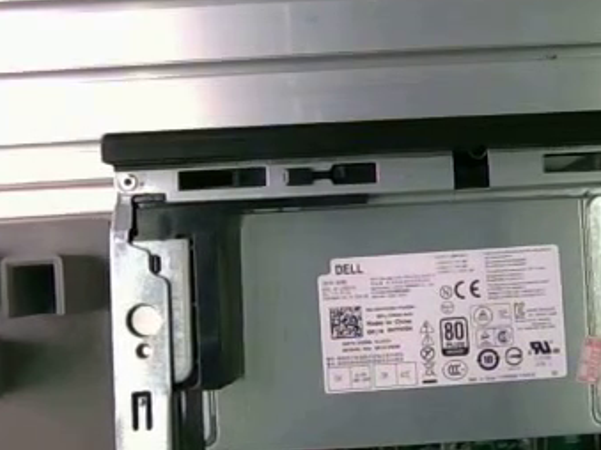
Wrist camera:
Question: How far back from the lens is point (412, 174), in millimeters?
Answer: Measured from the camera, point (412, 174) is 211 millimeters away.

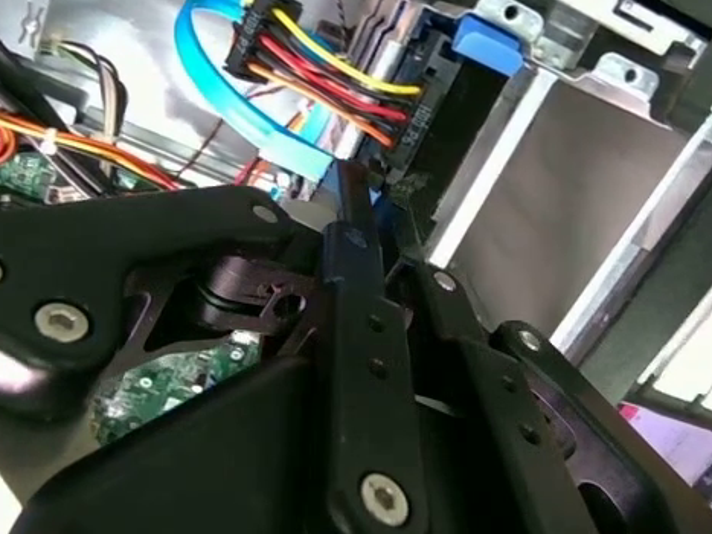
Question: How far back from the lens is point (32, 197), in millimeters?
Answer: Measured from the camera, point (32, 197) is 303 millimeters away.

